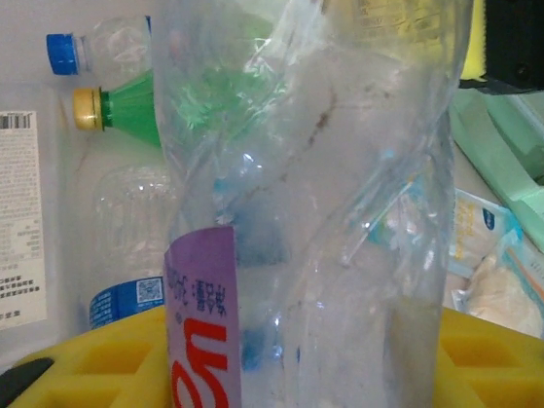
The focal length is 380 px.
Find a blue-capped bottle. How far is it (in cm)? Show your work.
Pixel: (113, 52)
Endpoints: (52, 68), (150, 43)
Apparent span = √((150 − 52)² + (68 − 43)²) = 101 px
True span ≈ 7.4 cm
Distance from the camera = focal length × true span / apparent span = 380 × 7.4 / 101 = 27.8 cm
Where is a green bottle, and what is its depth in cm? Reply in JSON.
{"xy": [124, 108], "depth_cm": 27.2}
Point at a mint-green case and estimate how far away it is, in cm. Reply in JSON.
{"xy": [511, 135], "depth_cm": 37.2}
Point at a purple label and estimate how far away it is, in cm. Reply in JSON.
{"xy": [210, 266], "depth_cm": 3.7}
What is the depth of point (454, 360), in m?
0.066
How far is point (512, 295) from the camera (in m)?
0.332
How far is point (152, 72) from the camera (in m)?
0.281
